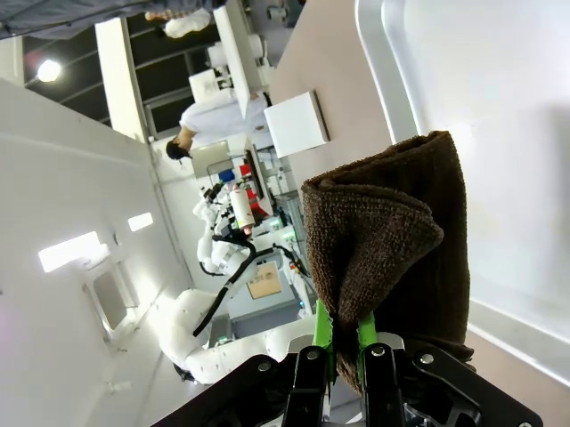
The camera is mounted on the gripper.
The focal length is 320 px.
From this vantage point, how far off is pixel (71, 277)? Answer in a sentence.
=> From the viewpoint of this photo, pixel (71, 277) is 2.25 m away.
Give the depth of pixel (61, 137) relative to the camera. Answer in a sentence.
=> The estimated depth of pixel (61, 137) from the camera is 2.63 m.
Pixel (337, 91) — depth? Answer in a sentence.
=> From the viewpoint of this photo, pixel (337, 91) is 0.49 m away.
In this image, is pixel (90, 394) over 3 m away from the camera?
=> No
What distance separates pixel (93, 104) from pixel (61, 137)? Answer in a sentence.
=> Going straight from pixel (93, 104) to pixel (61, 137) covers 2.93 m.
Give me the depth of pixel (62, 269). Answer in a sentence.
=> Pixel (62, 269) has a depth from the camera of 2.16 m.
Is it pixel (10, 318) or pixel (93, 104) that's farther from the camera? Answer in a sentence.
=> For pixel (10, 318) versus pixel (93, 104), the deeper object is pixel (93, 104).
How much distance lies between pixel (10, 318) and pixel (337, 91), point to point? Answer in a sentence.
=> The actual distance between pixel (10, 318) and pixel (337, 91) is close to 2.10 m.
